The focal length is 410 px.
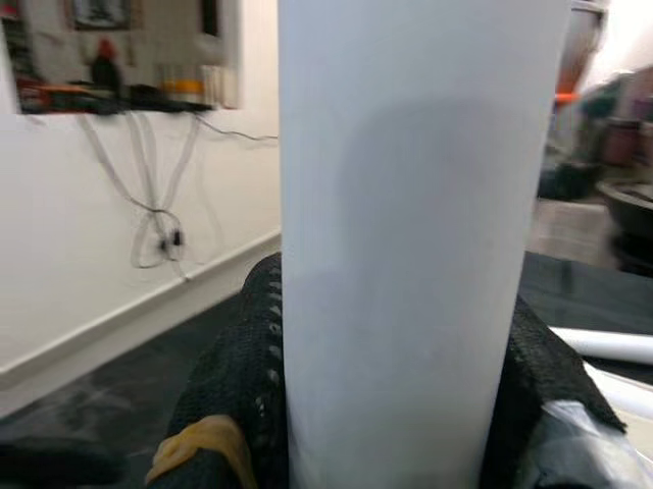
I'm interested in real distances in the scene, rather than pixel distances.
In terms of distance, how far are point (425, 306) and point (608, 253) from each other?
1.012 m

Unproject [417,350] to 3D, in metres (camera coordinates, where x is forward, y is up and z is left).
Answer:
(0.055, -0.015, -0.012)

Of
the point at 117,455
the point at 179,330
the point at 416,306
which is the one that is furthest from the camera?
the point at 179,330

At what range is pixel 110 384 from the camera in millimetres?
378

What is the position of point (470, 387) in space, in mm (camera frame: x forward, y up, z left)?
(57, -20, -20)

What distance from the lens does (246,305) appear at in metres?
0.071

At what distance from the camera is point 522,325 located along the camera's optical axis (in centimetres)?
6.6

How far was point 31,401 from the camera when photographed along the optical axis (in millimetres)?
351

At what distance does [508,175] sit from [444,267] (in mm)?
18

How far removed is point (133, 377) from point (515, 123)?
41.6 centimetres

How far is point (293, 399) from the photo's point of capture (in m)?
0.061

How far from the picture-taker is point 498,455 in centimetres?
6.1

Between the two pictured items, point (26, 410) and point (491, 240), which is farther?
point (26, 410)

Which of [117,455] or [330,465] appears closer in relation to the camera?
[330,465]

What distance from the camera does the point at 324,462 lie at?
0.198 ft

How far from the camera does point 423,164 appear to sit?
58mm

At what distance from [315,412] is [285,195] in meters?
0.032

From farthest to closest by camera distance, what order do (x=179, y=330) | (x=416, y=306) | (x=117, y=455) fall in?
(x=179, y=330), (x=117, y=455), (x=416, y=306)

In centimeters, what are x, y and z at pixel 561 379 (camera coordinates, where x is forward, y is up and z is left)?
(5.8, -2.0, -3.3)

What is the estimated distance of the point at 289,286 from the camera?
0.197 ft

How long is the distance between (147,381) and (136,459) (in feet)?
0.272
